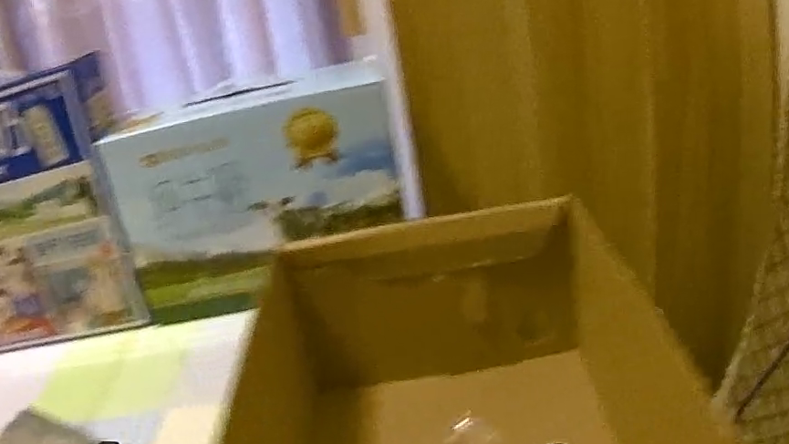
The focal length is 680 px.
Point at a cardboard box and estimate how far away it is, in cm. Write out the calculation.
Pixel: (220, 181)
Edges: (128, 233), (394, 152)
Apparent size = √((394 - 128)² + (233 - 152)²) = 278 px
Physical size ≈ 26.4 cm
Depth = focal length · physical size / apparent size = 680 · 26.4 / 278 = 64.6 cm
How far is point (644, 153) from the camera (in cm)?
76.4
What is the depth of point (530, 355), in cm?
50.5
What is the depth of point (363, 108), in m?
0.586
